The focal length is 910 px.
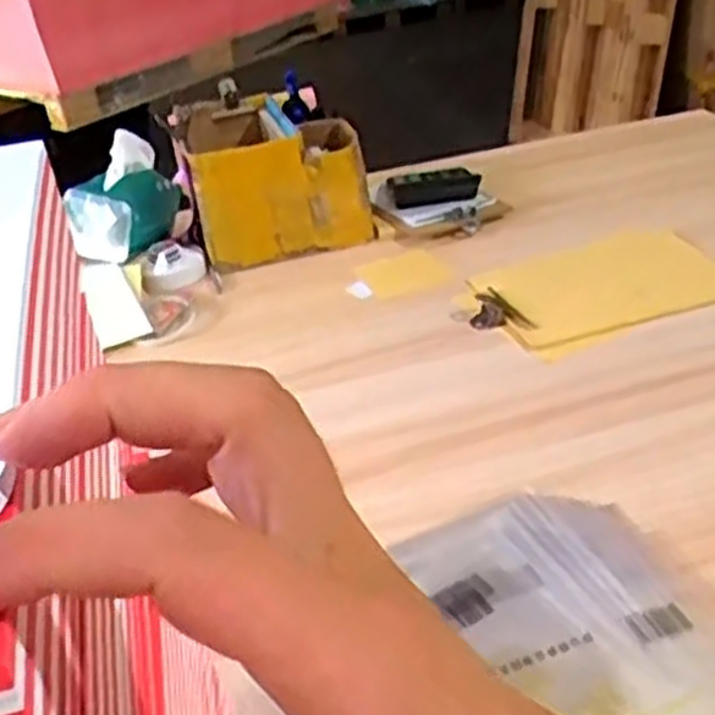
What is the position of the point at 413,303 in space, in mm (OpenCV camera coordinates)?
(64, -61, 1032)

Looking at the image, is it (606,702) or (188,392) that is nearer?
(188,392)

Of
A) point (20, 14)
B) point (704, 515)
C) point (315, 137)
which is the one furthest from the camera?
point (20, 14)

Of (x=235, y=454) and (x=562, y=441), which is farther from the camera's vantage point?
(x=562, y=441)

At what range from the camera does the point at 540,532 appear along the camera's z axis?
2.241 feet

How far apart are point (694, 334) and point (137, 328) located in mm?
589

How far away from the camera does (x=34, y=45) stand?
2311mm

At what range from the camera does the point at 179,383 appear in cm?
17.3

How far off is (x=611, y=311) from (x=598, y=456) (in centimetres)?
23.5

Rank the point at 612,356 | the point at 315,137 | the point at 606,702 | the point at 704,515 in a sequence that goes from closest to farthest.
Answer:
the point at 606,702
the point at 704,515
the point at 612,356
the point at 315,137

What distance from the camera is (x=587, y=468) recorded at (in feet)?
2.441

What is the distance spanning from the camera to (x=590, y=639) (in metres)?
0.595

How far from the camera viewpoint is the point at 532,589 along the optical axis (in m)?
0.636

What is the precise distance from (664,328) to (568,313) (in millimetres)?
96

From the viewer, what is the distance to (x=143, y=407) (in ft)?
0.565

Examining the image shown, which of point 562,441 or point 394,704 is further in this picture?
point 562,441

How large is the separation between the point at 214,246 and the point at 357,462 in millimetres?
425

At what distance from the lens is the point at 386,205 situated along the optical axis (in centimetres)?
119.3

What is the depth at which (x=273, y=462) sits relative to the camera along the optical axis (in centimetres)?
17.6

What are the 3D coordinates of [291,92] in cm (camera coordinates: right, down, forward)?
(-8.9, -35.8, 123.7)

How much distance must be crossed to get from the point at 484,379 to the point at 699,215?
1.393ft

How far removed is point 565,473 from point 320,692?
61.2cm

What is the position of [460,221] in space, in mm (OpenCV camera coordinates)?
(128, -169, 1139)
